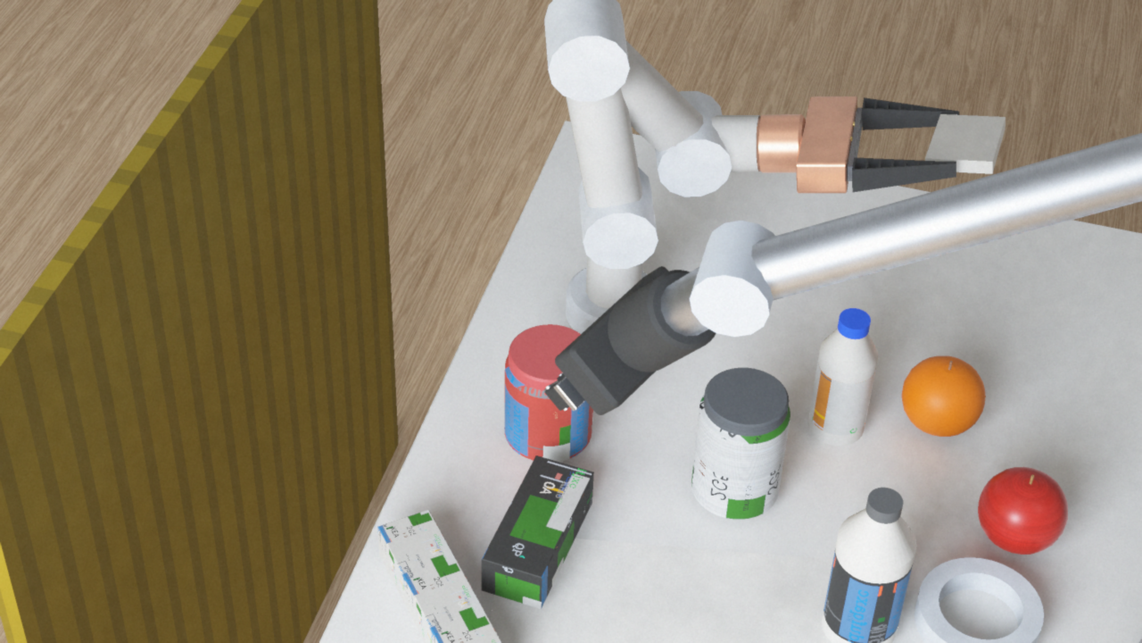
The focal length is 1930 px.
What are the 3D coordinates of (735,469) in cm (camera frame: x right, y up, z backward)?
(15.2, -13.6, -177.8)

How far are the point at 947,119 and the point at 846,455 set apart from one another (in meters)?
0.354

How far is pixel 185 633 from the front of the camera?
206.4cm

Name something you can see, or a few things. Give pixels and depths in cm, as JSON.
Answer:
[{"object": "tray", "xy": [967, 142], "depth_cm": 188.6}, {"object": "bottle", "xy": [870, 572], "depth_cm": 164.3}]

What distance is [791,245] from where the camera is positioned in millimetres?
1231

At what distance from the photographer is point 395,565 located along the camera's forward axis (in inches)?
68.37

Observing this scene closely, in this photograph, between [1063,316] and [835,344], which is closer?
[835,344]

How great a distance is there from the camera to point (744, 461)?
1770 millimetres

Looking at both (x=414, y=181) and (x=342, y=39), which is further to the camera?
(x=414, y=181)

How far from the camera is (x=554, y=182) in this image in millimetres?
2194

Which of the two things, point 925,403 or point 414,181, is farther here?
point 414,181

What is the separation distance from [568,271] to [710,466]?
371 millimetres

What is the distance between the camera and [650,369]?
1362mm

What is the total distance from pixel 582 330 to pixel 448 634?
435 millimetres

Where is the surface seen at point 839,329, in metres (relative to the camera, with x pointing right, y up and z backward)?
(0.255, -0.008, -1.832)

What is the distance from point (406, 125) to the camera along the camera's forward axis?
10.876 ft

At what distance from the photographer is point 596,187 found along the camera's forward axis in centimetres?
188.3

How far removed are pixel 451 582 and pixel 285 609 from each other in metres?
0.739
